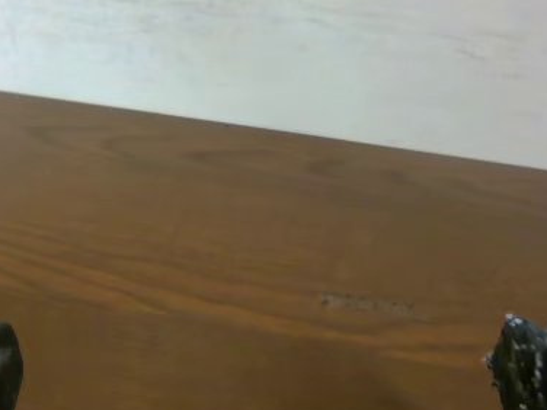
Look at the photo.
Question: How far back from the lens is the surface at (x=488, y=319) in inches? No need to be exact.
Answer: 14

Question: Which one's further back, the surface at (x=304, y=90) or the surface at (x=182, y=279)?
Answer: surface at (x=304, y=90)

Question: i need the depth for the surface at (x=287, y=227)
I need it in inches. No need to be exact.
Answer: 17

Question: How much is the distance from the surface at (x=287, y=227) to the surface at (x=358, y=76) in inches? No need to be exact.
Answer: 8

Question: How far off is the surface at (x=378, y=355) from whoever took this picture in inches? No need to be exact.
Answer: 12

